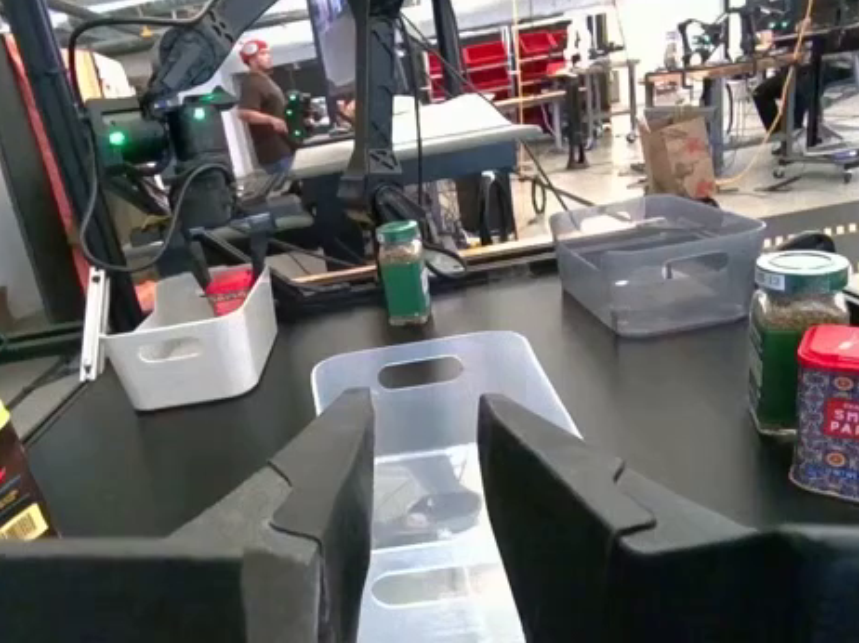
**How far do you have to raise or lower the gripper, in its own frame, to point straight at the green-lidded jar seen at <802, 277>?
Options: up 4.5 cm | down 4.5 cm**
down 4.5 cm

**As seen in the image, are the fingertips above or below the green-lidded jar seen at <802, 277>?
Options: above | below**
below

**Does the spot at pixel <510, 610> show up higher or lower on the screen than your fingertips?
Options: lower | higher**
lower

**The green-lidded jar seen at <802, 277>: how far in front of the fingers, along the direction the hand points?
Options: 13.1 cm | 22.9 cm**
22.9 cm

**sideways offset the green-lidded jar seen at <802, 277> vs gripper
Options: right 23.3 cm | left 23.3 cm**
right 23.3 cm

